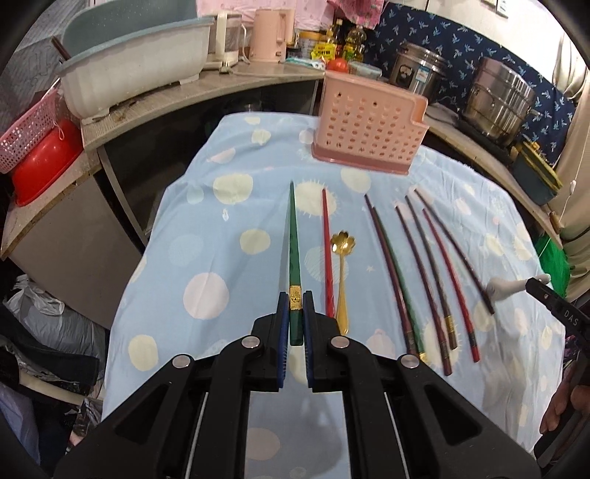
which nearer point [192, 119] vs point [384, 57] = point [192, 119]
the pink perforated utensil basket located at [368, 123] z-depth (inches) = 12
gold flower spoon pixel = [342, 273]
